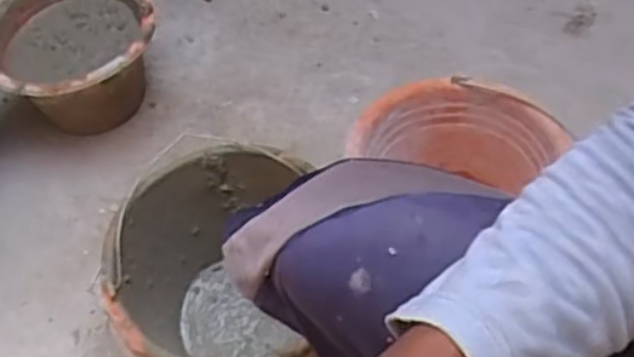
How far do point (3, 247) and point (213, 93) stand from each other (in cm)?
37.7

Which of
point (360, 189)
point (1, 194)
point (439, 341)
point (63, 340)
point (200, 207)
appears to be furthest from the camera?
point (1, 194)

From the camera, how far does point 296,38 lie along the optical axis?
1.239m

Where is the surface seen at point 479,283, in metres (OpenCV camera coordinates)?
(0.072, 0.046, 0.327)

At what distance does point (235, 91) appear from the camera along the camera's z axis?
3.797 ft

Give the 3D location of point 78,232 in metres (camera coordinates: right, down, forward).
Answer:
(-0.327, 0.073, 1.013)

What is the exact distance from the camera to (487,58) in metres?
1.203

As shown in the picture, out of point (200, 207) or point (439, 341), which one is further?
point (200, 207)

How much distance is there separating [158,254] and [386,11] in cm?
64.2

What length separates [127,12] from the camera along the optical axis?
1077mm

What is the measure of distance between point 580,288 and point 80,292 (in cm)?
75.8

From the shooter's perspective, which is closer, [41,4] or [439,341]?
[439,341]

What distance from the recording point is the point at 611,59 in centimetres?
118.8

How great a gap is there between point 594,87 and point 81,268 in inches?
32.37

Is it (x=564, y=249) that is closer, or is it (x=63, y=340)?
(x=564, y=249)

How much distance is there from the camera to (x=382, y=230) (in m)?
0.408

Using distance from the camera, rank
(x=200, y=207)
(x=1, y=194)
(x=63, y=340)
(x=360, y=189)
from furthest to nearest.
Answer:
1. (x=1, y=194)
2. (x=63, y=340)
3. (x=200, y=207)
4. (x=360, y=189)

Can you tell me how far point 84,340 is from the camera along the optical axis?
3.000ft

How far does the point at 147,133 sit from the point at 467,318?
2.828ft

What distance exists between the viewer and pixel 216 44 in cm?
123.5

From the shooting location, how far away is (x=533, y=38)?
122.3 centimetres

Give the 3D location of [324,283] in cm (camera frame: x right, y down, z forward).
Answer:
(0.4, 5.8, 41.3)

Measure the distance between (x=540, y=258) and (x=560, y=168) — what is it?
0.056m
